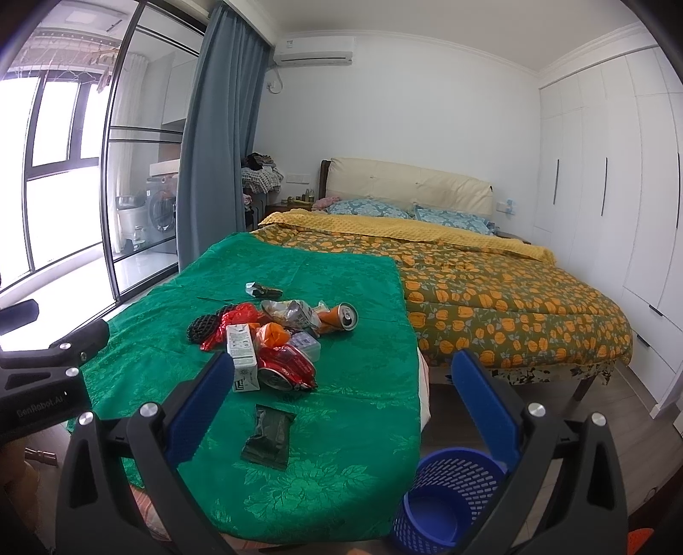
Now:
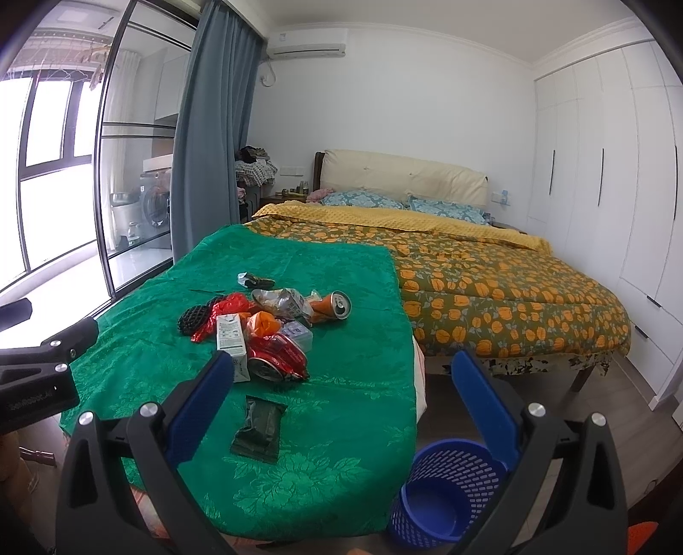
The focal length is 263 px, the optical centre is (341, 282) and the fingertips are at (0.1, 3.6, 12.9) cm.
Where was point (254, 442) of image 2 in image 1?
[264, 449]
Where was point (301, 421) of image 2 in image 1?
[309, 430]
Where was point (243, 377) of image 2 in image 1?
[253, 386]
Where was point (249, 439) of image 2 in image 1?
[259, 446]
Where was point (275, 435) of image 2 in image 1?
[285, 443]
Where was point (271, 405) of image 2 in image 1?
[281, 414]
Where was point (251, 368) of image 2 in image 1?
[261, 378]
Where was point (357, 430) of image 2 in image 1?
[364, 439]
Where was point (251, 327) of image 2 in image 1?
[261, 337]
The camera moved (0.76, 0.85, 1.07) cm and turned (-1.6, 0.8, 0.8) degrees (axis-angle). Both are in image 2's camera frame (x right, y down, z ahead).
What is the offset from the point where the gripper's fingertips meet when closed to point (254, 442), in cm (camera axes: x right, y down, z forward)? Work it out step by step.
In image 1: (264, 449)
Lens distortion: too large to triangulate
Estimated depth ≈ 23.7 cm
Right of the camera ≈ -9.6 cm
Down from the camera ≈ 17.5 cm
Offset = (right, down, depth) − fingertips = (-9.6, 17.5, 23.7) − (0.1, 3.6, 12.9) = (-9.7, 13.9, 10.8) cm
Between the fingers? no
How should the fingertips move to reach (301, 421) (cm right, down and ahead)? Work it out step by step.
In image 1: (309, 430)
Lens distortion: too large to triangulate
Estimated depth ≈ 28.1 cm
Right of the camera ≈ -4.9 cm
Down from the camera ≈ 16.8 cm
Offset = (right, down, depth) − fingertips = (-4.9, 16.8, 28.1) − (0.1, 3.6, 12.9) = (-5.0, 13.2, 15.2) cm
Between the fingers? no
